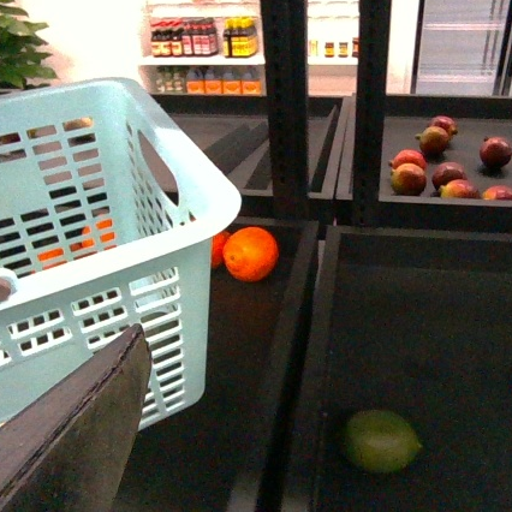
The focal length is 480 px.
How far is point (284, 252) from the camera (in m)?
0.80
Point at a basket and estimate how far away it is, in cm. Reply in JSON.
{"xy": [90, 271], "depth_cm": 23.5}
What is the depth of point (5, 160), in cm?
43.8
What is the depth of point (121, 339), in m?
0.09
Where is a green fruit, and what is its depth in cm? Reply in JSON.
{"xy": [381, 440], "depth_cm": 50.4}
